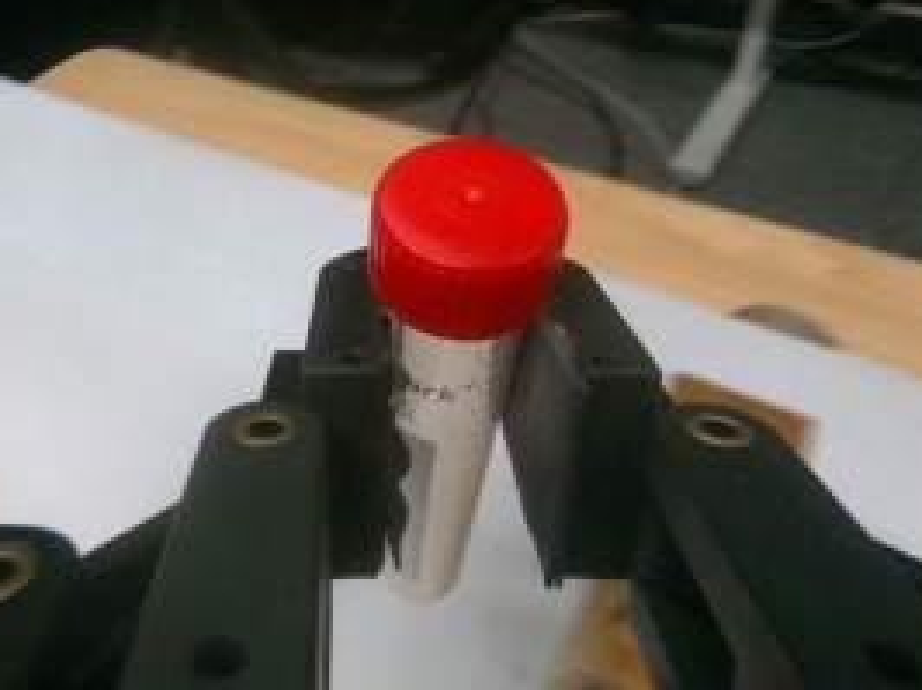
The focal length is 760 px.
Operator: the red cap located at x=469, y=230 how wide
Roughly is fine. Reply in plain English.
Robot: My estimate is 18 mm.
